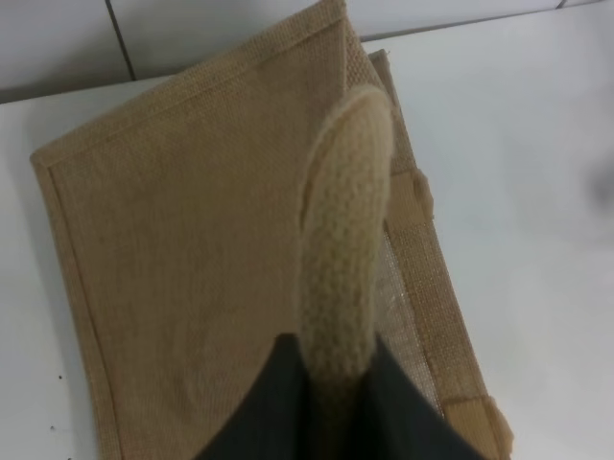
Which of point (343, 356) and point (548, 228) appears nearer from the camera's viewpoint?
point (343, 356)

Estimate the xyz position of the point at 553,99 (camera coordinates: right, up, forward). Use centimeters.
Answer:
(14.8, 7.6, 35.4)

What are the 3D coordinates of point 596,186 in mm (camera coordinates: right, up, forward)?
(170, 23, 347)

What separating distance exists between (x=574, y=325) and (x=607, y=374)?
32 millimetres

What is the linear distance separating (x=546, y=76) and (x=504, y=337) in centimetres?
16.0

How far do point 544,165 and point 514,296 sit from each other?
0.264 feet

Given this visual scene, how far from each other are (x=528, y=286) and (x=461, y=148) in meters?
0.087

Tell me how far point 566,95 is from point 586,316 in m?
0.132

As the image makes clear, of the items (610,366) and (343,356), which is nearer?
(343,356)

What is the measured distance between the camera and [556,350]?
1.071 ft

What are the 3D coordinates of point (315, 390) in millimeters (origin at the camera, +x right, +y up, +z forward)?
(1, -26, 94)

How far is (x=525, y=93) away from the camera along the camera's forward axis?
1.158ft

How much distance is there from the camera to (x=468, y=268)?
329 millimetres

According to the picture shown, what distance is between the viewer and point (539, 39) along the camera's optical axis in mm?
361

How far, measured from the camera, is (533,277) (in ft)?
1.091

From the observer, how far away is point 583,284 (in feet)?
1.100

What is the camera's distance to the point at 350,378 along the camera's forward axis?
0.093 metres

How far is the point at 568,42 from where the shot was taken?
0.362 meters

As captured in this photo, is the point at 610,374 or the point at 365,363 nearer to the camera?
the point at 365,363

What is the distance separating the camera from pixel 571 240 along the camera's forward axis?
13.34 inches

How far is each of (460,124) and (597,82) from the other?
9.2 cm
